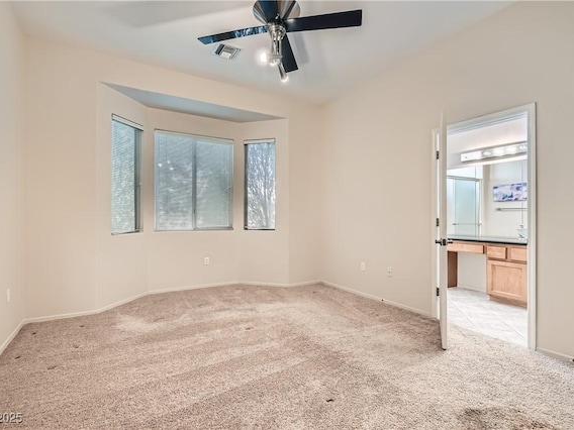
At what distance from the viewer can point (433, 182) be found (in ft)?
10.7

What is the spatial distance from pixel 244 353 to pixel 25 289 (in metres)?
2.46

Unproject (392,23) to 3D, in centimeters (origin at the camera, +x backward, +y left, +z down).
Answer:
(-283, -98, -178)

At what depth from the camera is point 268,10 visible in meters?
2.25

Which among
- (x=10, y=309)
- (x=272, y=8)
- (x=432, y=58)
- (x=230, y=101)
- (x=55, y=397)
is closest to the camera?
(x=55, y=397)

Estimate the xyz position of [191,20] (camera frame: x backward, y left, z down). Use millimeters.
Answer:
(-2803, 875, -1785)

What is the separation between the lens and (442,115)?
8.42ft

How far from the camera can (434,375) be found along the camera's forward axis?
6.80 ft

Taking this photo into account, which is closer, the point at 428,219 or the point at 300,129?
the point at 428,219

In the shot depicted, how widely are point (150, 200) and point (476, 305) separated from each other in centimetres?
453

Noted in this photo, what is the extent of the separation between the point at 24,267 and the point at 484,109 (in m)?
4.75

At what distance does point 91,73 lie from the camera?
337cm

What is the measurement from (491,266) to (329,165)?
103 inches

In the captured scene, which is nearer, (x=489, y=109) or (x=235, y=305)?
(x=489, y=109)

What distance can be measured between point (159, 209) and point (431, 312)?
3.73 meters

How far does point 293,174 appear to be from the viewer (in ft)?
15.6

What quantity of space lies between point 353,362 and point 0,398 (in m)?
2.24

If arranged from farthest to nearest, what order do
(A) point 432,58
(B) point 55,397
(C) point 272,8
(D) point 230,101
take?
(D) point 230,101, (A) point 432,58, (C) point 272,8, (B) point 55,397

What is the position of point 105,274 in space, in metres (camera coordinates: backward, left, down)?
(-3.54, 2.09, 0.68)

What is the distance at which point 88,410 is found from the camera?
1726mm

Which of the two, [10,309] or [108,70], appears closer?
[10,309]

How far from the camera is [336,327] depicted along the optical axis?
3003 millimetres

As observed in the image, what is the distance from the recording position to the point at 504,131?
14.4ft
